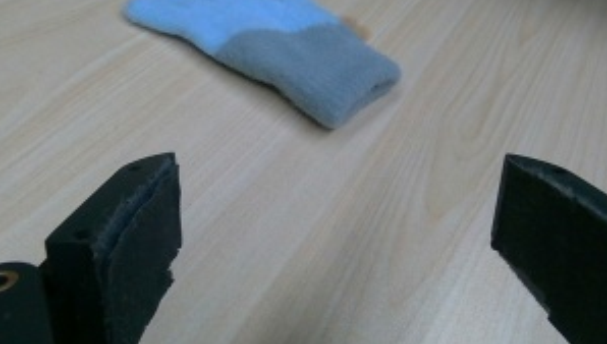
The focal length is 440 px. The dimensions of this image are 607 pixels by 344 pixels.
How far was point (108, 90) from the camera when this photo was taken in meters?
0.187

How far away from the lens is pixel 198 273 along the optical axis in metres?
0.149

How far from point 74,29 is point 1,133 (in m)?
0.066

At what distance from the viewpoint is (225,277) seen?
0.150m

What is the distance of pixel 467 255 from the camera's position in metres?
0.173

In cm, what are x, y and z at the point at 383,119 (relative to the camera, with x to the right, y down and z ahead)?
(3.8, -2.5, 20.8)

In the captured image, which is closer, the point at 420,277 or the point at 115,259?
the point at 115,259

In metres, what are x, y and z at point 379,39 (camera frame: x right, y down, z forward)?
(0.043, -0.074, 0.245)

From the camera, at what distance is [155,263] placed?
0.085m

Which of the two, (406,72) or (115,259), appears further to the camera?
(406,72)

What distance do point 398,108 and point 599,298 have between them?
15.1 centimetres

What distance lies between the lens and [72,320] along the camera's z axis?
0.067m

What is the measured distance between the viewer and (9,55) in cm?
18.8

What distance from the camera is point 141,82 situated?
193mm

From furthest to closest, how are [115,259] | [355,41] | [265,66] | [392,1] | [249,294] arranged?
[392,1], [355,41], [265,66], [249,294], [115,259]

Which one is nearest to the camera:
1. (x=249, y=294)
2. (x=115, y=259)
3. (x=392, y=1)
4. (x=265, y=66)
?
(x=115, y=259)

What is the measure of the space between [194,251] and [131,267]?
0.081m

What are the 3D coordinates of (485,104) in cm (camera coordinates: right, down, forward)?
(9.5, -3.5, 22.9)

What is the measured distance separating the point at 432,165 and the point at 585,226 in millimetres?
124

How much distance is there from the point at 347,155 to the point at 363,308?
0.066 m

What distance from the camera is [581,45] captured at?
280mm

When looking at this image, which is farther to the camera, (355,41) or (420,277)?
(355,41)

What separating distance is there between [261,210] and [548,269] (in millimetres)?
105
